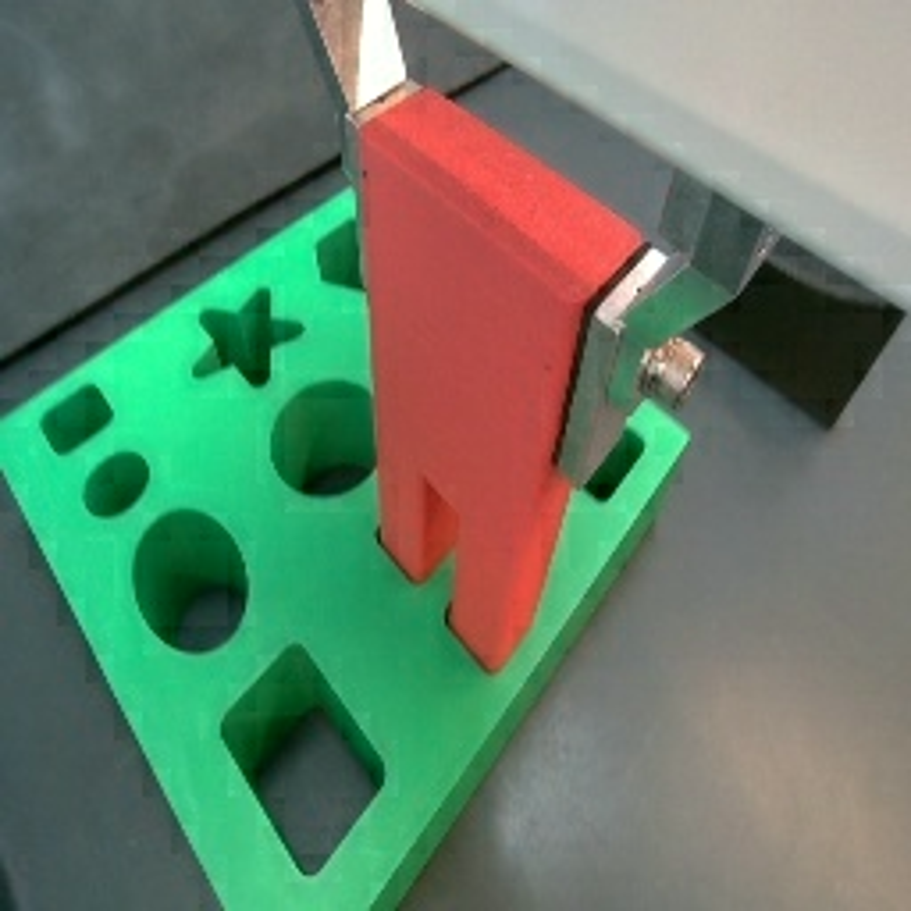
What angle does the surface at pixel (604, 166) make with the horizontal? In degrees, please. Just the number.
0
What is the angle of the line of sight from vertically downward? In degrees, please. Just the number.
39
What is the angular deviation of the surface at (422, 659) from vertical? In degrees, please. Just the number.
89
